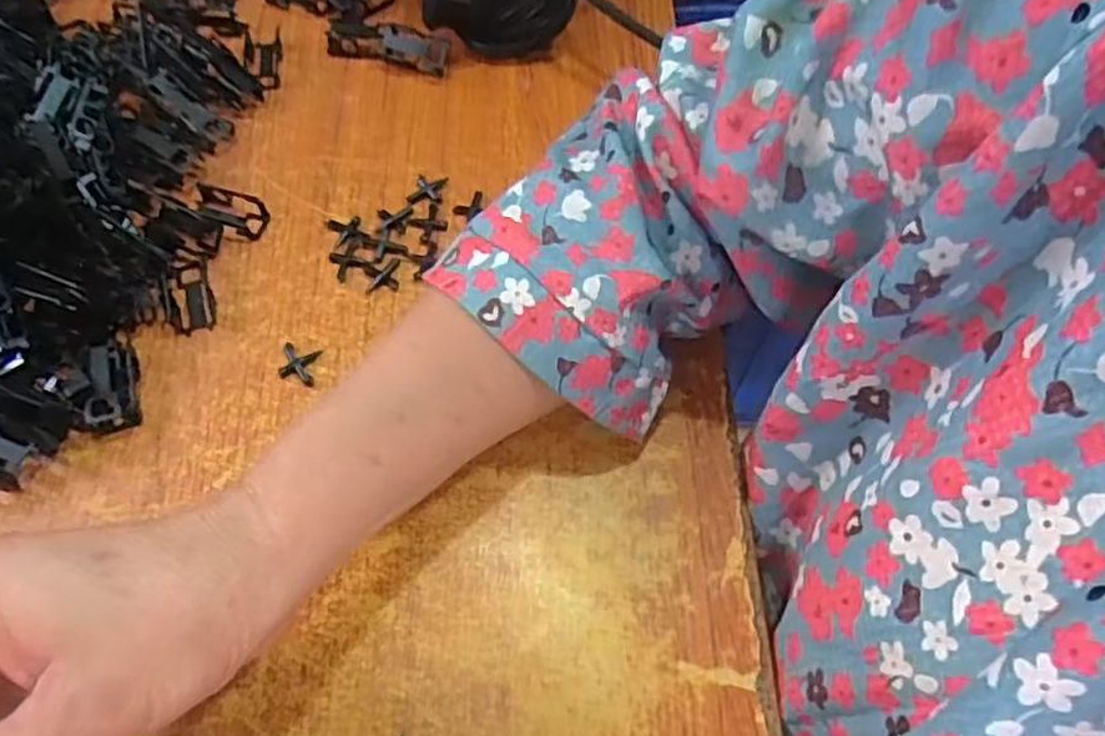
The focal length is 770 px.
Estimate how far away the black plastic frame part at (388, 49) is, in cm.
43.5
